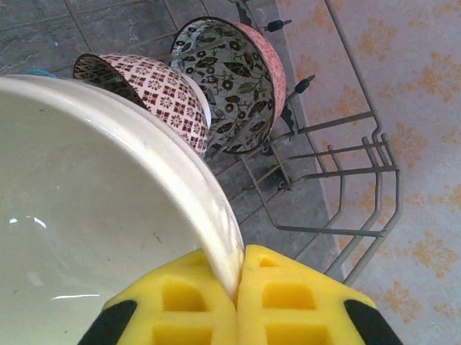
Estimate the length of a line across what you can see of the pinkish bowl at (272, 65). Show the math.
Physical span ≈ 10.8 cm
Edges: (201, 17), (265, 139)
Span in pixels = √((265 − 201)² + (139 − 17)²) = 138 px
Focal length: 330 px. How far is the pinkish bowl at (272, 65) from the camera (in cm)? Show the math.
Depth = focal length × physical span / span in pixels = 330 × 10.8 / 138 = 25.8 cm
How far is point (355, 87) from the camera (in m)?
0.47
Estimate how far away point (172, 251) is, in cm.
11.6
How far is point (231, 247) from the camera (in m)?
0.07
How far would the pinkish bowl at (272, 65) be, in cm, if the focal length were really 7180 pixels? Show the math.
Depth = focal length × physical span / span in pixels = 7180 × 10.8 / 138 = 561.9 cm
